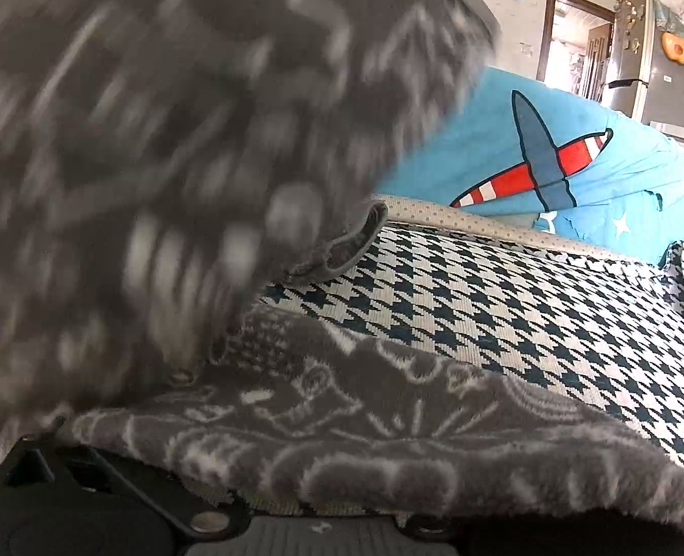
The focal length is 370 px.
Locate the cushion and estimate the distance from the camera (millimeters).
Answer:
[520, 314], 221 millimeters

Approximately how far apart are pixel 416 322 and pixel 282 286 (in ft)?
0.263

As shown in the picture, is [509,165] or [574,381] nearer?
[574,381]

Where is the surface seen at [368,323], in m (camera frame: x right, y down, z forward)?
(0.014, 0.024, 0.201)

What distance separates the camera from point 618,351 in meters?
0.199

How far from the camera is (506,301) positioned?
0.233 metres

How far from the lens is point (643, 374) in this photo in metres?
0.181

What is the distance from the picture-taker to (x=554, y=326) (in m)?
0.214

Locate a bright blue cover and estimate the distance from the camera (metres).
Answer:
[495,146], 0.331 metres

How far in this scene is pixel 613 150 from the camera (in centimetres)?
31.6

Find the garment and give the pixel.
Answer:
(368, 426)

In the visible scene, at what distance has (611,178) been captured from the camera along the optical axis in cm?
32.2

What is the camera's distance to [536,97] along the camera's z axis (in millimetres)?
319

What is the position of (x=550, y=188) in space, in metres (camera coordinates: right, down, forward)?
(0.209, -0.095, 0.333)

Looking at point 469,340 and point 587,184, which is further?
point 587,184

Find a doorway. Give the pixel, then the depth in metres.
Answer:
[571, 45], 2.909 metres

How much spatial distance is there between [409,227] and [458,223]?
50 millimetres

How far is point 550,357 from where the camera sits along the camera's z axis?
18.9cm

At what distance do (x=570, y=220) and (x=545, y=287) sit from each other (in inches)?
5.22

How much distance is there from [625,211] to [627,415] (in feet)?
0.918

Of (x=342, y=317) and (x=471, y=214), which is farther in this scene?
(x=471, y=214)
